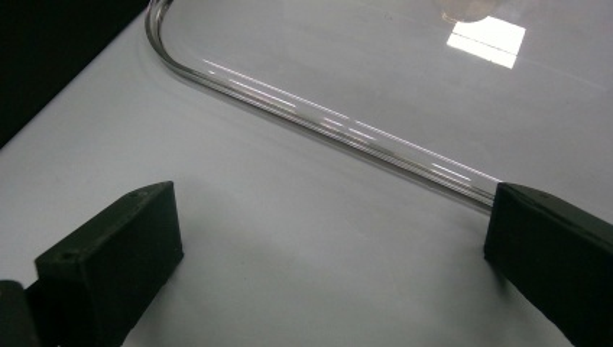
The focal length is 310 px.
Query: is pixel (x=153, y=275) closer than 0.2 metres to the camera
Result: yes
Query: Depth estimate for pixel (x=242, y=243), please.
Result: That's 0.137 metres.
Query: how far pixel (x=242, y=243) from pixel (x=153, y=275)
Result: Straight line: 0.053 metres.
Query: For this image, determine the depth of pixel (x=398, y=78).
Result: Maybe 0.169 metres.
Query: Camera distance of pixel (x=469, y=204)?
Result: Close to 0.143 metres.
Query: Can you tell how far pixel (x=603, y=216) is from the camera?
Result: Somewhere near 0.138 metres.
Query: Please tell me the depth of pixel (x=49, y=62) as seen from the camera.
Result: 0.160 metres or so.
